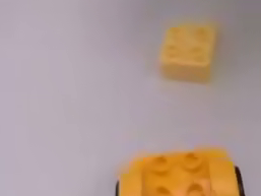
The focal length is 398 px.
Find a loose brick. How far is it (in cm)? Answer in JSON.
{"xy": [189, 53], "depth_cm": 24.7}
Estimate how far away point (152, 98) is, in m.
0.253
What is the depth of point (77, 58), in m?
0.287
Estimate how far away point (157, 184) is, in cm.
19.1
